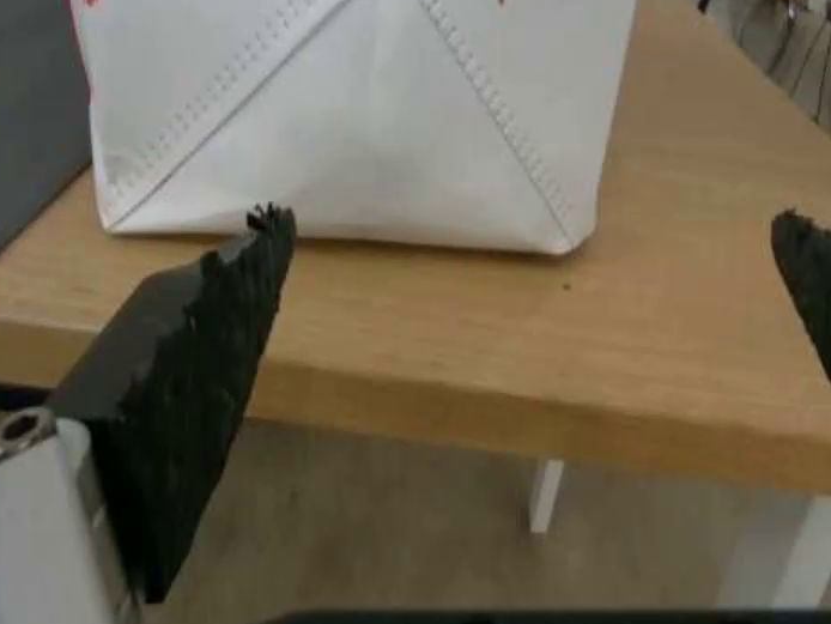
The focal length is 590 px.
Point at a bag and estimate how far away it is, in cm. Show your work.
Position in the image: (353, 10)
Edge pixels: (76, 25), (629, 25)
Size in the image = 629 - 76 = 553 px
Physical size ≈ 20.6 cm
Distance = focal length * physical size / size in the image = 590 * 20.6 / 553 = 22.0 cm
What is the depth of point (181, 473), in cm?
8.3
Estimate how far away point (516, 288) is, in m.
0.25
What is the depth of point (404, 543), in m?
1.03
